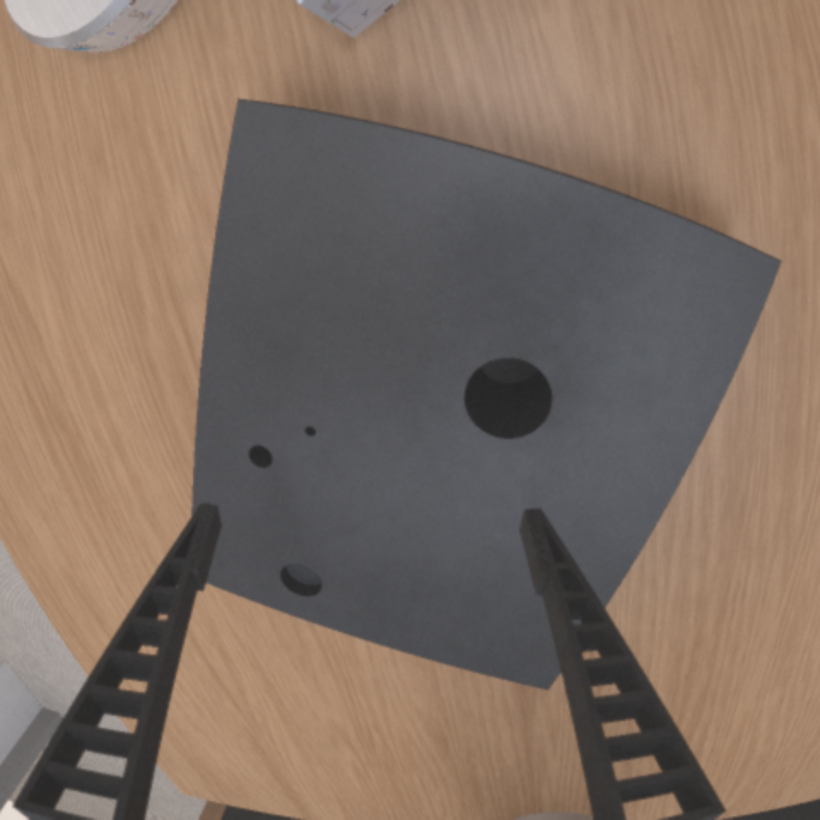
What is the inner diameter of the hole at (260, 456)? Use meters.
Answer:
0.010
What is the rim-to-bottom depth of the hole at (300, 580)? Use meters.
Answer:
0.007
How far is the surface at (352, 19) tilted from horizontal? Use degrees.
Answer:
90
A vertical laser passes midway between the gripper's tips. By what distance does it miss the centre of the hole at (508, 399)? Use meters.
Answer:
0.037
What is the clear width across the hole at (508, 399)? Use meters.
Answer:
0.028
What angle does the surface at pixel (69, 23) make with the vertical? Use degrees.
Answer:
89
